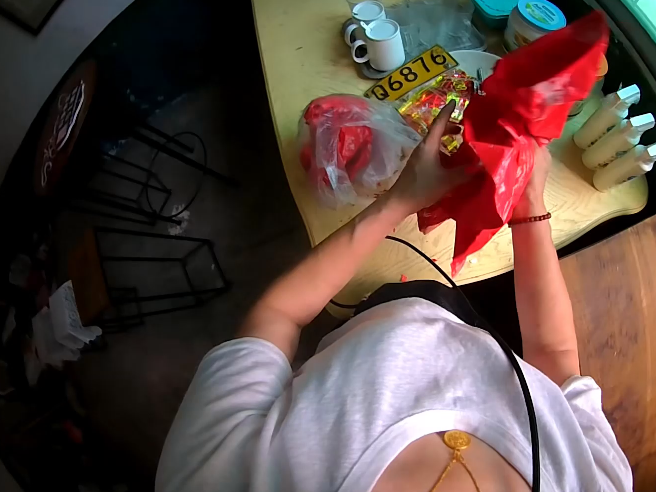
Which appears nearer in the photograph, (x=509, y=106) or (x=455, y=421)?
(x=455, y=421)

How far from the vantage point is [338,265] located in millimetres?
351

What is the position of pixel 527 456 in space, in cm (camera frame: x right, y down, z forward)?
(13.8, 15.9, 14.8)

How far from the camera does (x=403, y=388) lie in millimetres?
215

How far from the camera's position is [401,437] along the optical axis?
6.88 inches

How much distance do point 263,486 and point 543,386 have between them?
236mm

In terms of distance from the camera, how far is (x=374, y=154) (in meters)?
0.571

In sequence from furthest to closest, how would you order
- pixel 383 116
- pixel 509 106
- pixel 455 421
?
pixel 383 116, pixel 509 106, pixel 455 421

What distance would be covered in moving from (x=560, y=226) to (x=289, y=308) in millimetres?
567

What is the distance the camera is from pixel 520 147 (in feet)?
0.832

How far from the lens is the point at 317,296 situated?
1.166ft

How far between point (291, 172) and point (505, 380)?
24.48 inches

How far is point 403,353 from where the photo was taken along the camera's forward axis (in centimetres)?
24.5

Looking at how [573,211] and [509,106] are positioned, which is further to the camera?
[573,211]

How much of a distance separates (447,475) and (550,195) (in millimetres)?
607

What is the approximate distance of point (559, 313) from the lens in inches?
11.19

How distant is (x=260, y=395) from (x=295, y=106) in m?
0.684

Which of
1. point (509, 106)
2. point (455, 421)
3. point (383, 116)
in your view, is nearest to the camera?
point (455, 421)

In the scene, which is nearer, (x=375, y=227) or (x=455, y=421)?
(x=455, y=421)

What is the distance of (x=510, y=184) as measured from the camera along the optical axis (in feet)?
0.777

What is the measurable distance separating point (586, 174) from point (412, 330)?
0.601 m

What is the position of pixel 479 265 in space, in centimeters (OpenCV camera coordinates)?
(30.3, 4.1, 55.9)

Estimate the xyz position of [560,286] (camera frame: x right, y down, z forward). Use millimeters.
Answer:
(281, 53, 291)
